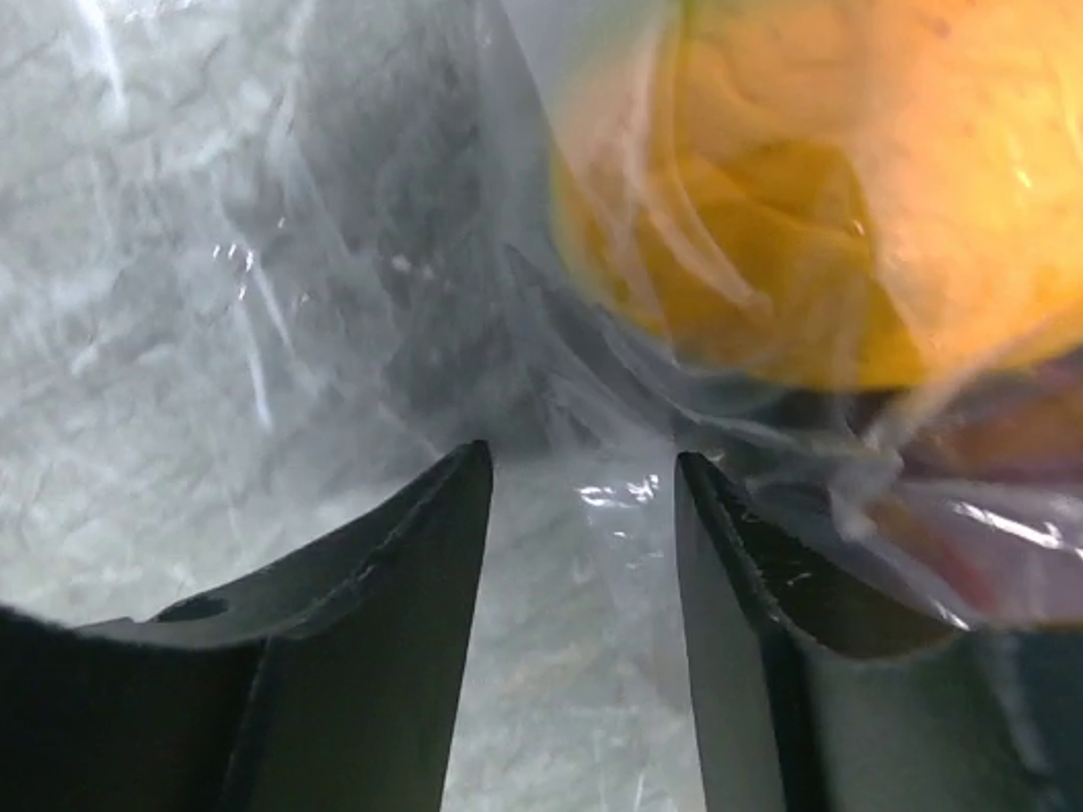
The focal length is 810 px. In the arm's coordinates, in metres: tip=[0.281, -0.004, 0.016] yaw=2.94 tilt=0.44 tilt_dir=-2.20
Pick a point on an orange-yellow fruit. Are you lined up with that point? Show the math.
Orange-yellow fruit: at (936, 126)
Going straight down, the gripper lands at: (572, 442)
Error right in the image ≈ 0.041 m
Error up in the image ≈ 0.067 m
Image right, in the arm's axes = (cos(yaw), sin(yaw)) = (cos(2.94), sin(2.94)) = (-0.980, 0.200)
Image up, in the arm's axes = (-sin(yaw), cos(yaw)) = (-0.200, -0.980)
Move = error right · image right + error up · image up = 0.041 · (-0.980, 0.200) + 0.067 · (-0.200, -0.980) = (-0.054, -0.057) m
Target = tip + move = (0.281, -0.004) + (-0.054, -0.057) = (0.227, -0.061) m
Distance to move = √((-0.054)² + (-0.057)²) = 0.079 m
Lined up (within 0.02 m)? 0.079 ≥ 0.02, so no
